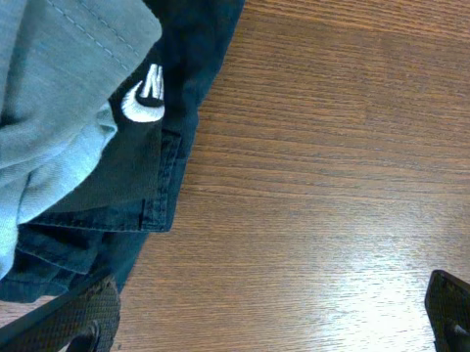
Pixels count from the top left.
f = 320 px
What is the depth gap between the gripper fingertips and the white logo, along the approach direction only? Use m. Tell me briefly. About 0.057m along the axis.
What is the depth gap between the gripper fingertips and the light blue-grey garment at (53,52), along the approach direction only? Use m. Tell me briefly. About 0.024m along the axis.
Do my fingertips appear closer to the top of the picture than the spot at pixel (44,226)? No.
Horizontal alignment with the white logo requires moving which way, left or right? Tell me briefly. left
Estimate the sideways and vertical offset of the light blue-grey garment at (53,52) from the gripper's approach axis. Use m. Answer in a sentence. Move 0.061m left and 0.065m up.
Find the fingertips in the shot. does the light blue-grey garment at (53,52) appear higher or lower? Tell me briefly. The light blue-grey garment at (53,52) is higher in the shot.
